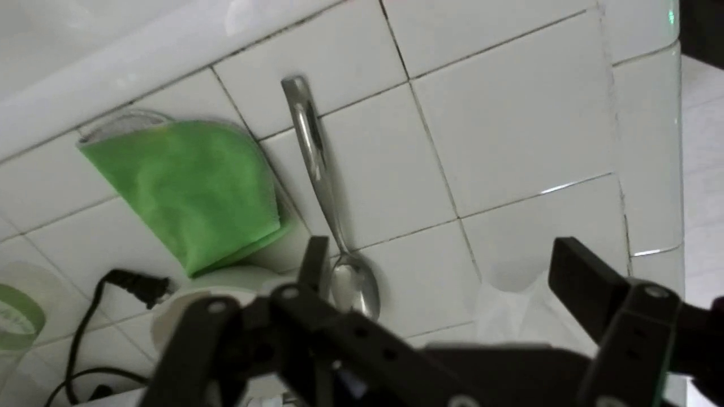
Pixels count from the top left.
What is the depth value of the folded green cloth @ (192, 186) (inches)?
11.2 in
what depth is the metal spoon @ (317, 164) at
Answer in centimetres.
28.4 cm
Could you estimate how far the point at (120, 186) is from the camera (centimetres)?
29.0 cm
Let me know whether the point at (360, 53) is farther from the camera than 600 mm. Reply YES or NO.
NO
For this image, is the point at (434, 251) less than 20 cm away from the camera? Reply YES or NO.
NO
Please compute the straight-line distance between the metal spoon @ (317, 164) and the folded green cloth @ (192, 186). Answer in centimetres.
8.6 cm
